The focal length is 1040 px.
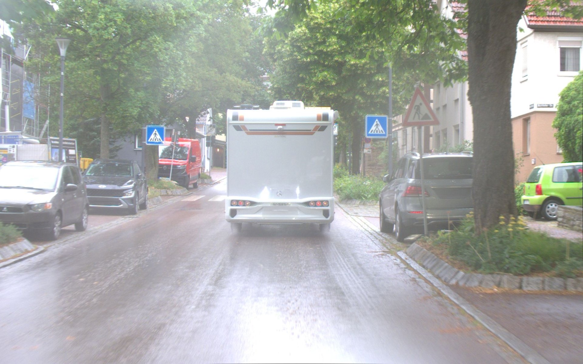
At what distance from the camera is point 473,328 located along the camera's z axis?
389 inches

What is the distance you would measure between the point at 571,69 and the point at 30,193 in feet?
79.3

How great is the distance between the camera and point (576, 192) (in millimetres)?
26329

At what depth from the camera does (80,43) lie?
3566cm

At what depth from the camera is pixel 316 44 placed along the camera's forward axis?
46314 mm

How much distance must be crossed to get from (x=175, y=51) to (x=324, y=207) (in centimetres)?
1334

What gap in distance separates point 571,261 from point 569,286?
122cm

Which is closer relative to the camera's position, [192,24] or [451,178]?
[451,178]

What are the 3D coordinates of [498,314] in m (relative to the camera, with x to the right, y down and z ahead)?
(2.14, 1.39, 10.66)

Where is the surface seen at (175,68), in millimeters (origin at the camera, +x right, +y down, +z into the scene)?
(-3605, -3462, 32989)

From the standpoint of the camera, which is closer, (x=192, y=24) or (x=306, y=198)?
(x=306, y=198)

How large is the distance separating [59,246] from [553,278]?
9.95 meters

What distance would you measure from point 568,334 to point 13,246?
10.1 m

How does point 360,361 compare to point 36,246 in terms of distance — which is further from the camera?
point 36,246

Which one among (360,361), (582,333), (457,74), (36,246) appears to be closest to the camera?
(360,361)

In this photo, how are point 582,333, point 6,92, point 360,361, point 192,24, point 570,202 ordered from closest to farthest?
point 360,361 → point 582,333 → point 570,202 → point 192,24 → point 6,92

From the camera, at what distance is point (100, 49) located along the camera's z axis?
32697 millimetres

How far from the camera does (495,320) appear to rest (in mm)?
10212

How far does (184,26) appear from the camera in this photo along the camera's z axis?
33.4 m

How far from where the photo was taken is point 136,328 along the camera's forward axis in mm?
9662

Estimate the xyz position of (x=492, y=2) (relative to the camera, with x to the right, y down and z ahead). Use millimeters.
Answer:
(3060, -2638, 15709)

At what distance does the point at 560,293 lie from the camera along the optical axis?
12.0 meters

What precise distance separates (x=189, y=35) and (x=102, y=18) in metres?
2.89
